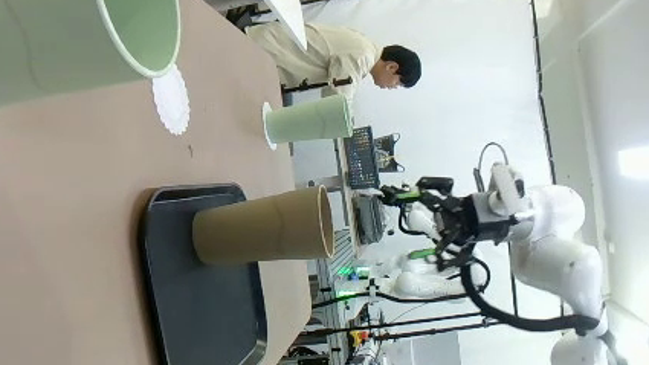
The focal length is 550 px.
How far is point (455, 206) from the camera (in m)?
0.836
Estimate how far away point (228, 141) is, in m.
0.839
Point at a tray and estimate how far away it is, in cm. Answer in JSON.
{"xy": [206, 309], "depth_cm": 66.0}
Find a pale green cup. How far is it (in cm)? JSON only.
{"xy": [80, 14], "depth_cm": 19.7}
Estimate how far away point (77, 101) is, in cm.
43.6
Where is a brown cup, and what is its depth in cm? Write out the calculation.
Pixel: (287, 225)
Edges: (259, 199), (266, 260)
Size in pixels = √((266 - 259)² + (260 - 199)²) = 61 px
Physical size ≈ 6.9 cm
Distance = focal length · physical size / size in pixels = 550 · 6.9 / 61 = 62.2 cm
